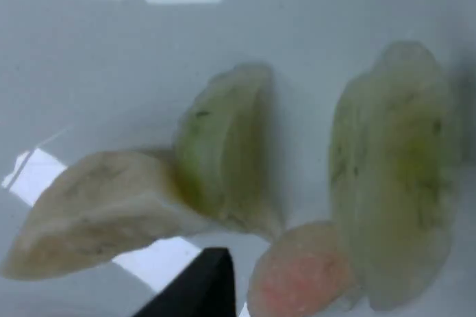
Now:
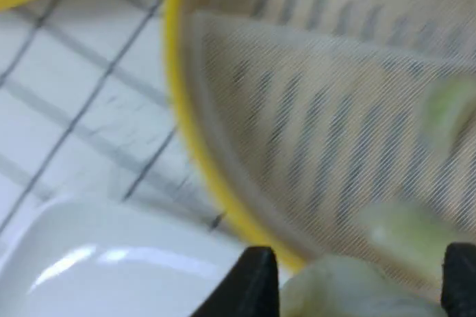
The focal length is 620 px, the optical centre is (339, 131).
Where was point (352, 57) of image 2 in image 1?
out of view
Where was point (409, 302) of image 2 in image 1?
moved
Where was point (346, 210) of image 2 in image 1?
out of view
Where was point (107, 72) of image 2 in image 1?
out of view
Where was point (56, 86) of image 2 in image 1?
out of view
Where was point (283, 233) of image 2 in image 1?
out of view
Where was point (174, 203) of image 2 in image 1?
out of view
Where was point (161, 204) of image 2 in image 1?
out of view
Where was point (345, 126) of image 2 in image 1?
out of view
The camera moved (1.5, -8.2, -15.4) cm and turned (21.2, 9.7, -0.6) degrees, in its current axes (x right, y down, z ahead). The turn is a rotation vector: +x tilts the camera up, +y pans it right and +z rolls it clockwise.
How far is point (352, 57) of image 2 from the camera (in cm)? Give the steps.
In image 1: out of view, so can't triangulate
Depth by eye ≈ 30.6 cm
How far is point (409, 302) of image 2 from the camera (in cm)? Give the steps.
In image 1: it moved, so can't triangulate
Depth by eye ≈ 10.8 cm
